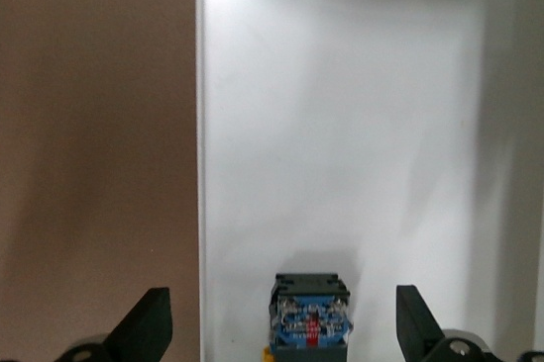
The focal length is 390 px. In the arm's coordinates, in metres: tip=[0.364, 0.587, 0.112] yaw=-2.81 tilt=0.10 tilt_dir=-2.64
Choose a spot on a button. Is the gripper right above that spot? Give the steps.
Button: pixel (308, 322)
Where the gripper would land: (279, 258)
Gap right in the image: about 0.012 m
Gap up in the image: about -0.023 m
Image right, in the arm's axes = (cos(yaw), sin(yaw)) = (cos(-2.81), sin(-2.81)) = (-0.946, -0.326)
Image up, in the arm's axes = (-sin(yaw), cos(yaw)) = (0.326, -0.946)
Move = gap right * image right + gap up * image up = 0.012 * (-0.946, -0.326) + (-0.023) * (0.326, -0.946) = (-0.019, 0.018) m
Goal = tip + move = (0.364, 0.587) + (-0.019, 0.018) = (0.345, 0.605) m
Length of the move = sqrt((-0.019)^2 + 0.018^2) = 0.026 m
Lined up (within 0.02 m)? 0.026 >= 0.02, so no
